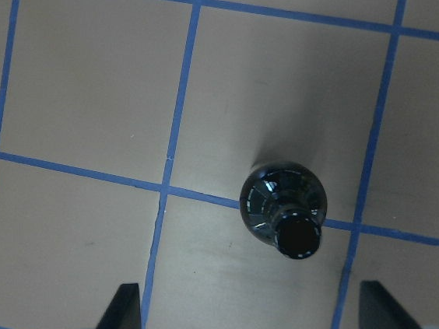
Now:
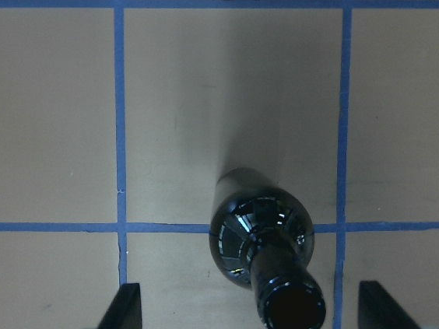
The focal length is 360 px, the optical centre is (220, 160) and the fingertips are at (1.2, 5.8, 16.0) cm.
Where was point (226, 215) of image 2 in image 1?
[255, 180]
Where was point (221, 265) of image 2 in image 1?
[247, 221]
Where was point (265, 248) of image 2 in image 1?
[284, 206]
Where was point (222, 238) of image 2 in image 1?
[250, 199]
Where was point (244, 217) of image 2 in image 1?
[271, 183]
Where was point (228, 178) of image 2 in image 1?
[262, 162]
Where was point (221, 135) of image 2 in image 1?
[263, 126]
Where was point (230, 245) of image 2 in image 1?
[257, 204]
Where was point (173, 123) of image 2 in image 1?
[224, 108]
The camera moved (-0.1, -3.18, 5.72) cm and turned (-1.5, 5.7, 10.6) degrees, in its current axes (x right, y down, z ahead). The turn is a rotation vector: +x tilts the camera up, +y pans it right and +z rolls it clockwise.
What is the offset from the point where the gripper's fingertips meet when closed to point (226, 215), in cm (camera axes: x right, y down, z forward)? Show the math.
In image 1: (255, 180)
Lens distortion: small
With the camera's turn undone = (255, 180) rotated by (1.5, -5.7, -10.6) degrees = (221, 167)
Disparity in y = 167 - 215 = -48 px
Pixels from centre = 167 - 160 = 7 px
Depth = (focal length * move down - pixels from centre * move ahead) / disparity = (360 * (-3.18) - 7 * 5.72) / (-48) = (-1144.8 - 40.04) / (-48) = -1184.84 / (-48) = 24.7 cm
Right of the camera = (x - centre x) * depth / focal length = (226 - 220) * 24.7 / 360 = 0.4 cm
Down from the camera = (y - centre y) * depth / focal length = (215 - 160) * 24.7 / 360 = 3.8 cm
From the fingertips = (right, down, depth) - fingertips = (0.4, 3.8, 24.7) - (1.2, 5.8, 16.0) = (-0.8, -2.0, 8.7) cm
Would the fingertips close on that exact spot? no
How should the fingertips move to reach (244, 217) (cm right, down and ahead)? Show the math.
In image 1: (271, 183)
Lens distortion: small
With the camera's turn undone = (271, 183) rotated by (1.5, -5.7, -10.6) degrees = (237, 167)
Disparity in y = 167 - 217 = -50 px
Pixels from centre = 167 - 160 = 7 px
Depth = (focal length * move down - pixels from centre * move ahead) / disparity = (360 * (-3.18) - 7 * 5.72) / (-50) = (-1144.8 - 40.04) / (-50) = -1184.84 / (-50) = 23.7 cm
Right of the camera = (x - centre x) * depth / focal length = (244 - 220) * 23.7 / 360 = 1.6 cm
Down from the camera = (y - centre y) * depth / focal length = (217 - 160) * 23.7 / 360 = 3.8 cm
From the fingertips = (right, down, depth) - fingertips = (1.6, 3.8, 23.7) - (1.2, 5.8, 16.0) = (0.4, -2.0, 7.7) cm
Would the fingertips close on that exact spot? no
